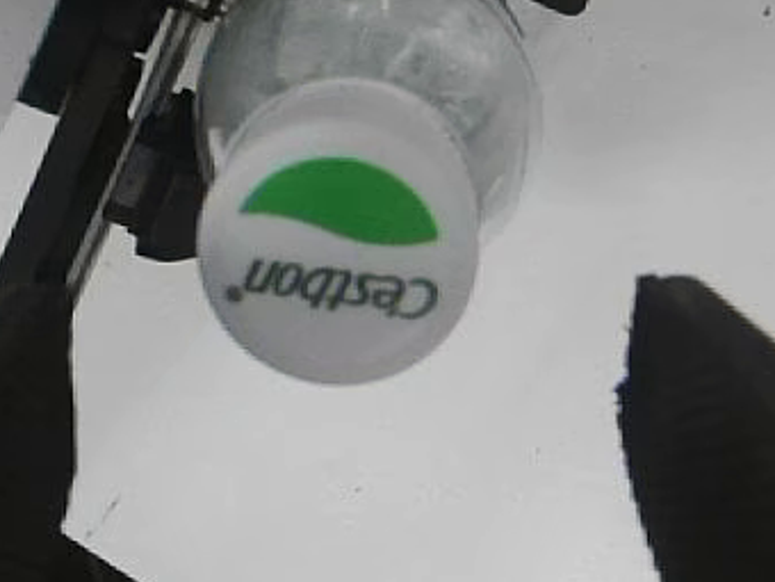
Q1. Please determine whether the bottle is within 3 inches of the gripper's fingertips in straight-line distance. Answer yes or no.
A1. Yes.

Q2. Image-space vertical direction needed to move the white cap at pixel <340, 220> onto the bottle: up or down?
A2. up

